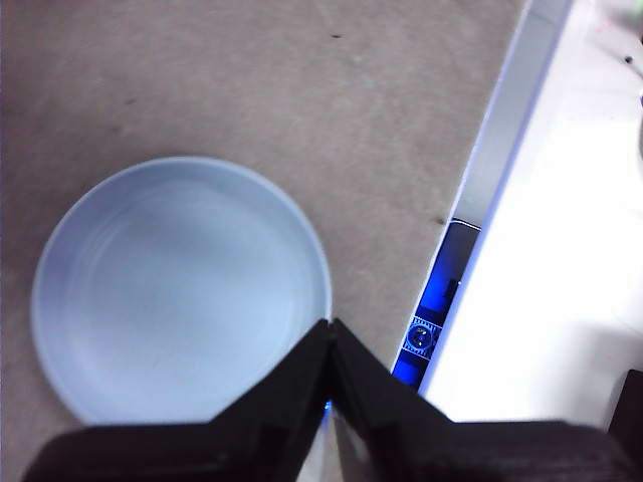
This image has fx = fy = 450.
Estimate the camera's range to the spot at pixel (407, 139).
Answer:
Roughly 34.4 cm from the viewpoint.
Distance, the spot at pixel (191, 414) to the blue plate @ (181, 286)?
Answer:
I get 8.7 cm.
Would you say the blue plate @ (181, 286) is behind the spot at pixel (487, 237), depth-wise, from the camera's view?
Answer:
No.
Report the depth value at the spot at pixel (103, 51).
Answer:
35.2 cm from the camera.
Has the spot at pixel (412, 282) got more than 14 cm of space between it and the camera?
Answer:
Yes.
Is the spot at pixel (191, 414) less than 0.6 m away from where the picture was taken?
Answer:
Yes.
